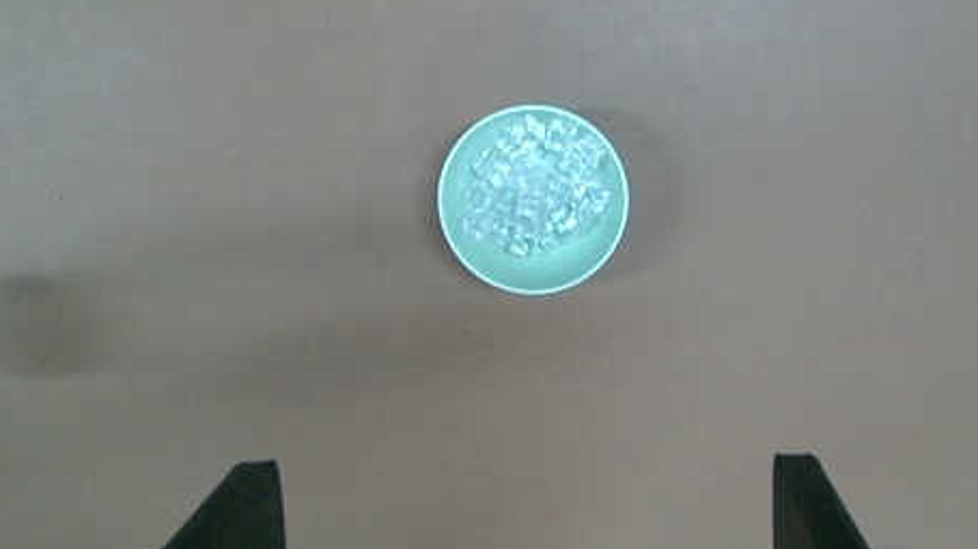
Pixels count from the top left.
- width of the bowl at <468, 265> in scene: 14 centimeters
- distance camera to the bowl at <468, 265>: 59 centimeters
